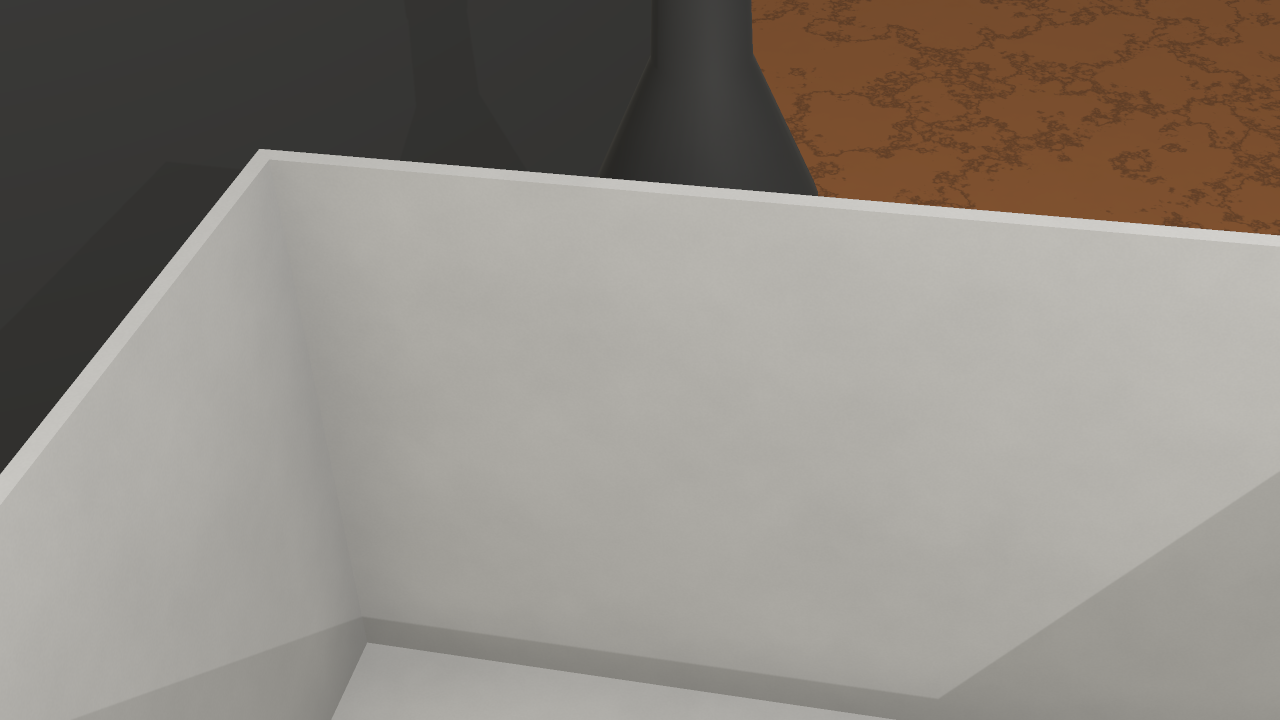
distance from camera to pixel x=1095, y=692: 0.548 m
range to pixel x=1194, y=218: 2.321 m
how much farther pixel x=885, y=186 is than pixel x=224, y=606: 1.934 m
d(pixel x=926, y=154, pixel x=1095, y=692): 2.014 m
